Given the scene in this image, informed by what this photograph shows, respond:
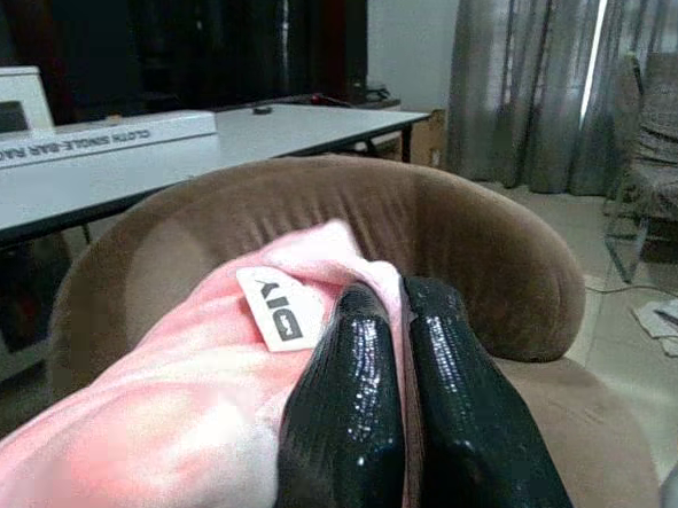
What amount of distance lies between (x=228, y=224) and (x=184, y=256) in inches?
4.05

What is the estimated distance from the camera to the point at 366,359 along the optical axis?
6.7 cm

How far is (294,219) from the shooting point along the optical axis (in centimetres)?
82.2

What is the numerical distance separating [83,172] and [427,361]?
1.008m

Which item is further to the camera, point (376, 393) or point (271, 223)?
point (271, 223)

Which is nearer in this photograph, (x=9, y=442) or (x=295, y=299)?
(x=9, y=442)

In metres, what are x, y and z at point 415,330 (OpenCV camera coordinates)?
(0.012, 0.012, 0.076)

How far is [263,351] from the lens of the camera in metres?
0.110

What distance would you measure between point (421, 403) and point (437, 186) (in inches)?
33.99

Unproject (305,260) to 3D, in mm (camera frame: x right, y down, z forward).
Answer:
(-9, 2, 129)

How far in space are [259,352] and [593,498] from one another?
2.061 feet

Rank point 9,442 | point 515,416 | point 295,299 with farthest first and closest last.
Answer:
point 295,299
point 9,442
point 515,416

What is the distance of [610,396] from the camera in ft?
2.470

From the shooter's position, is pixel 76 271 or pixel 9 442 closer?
pixel 9 442

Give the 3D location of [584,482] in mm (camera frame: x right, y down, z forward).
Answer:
(312, 290, 584)

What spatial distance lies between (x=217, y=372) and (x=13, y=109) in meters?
1.453

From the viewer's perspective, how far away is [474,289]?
860mm

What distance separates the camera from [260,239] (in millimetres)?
781

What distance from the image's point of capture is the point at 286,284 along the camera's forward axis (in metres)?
0.126

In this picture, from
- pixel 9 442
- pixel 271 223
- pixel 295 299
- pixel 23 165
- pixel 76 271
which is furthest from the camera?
pixel 23 165

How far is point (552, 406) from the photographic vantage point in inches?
28.02

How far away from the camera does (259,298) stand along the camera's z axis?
0.406ft
